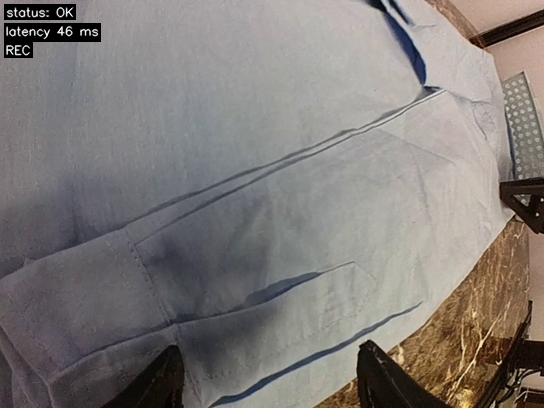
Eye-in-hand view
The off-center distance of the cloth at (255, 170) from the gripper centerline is 7 mm left.
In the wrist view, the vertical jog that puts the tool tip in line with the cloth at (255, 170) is 49 mm up.
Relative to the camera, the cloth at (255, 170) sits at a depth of 128 mm.
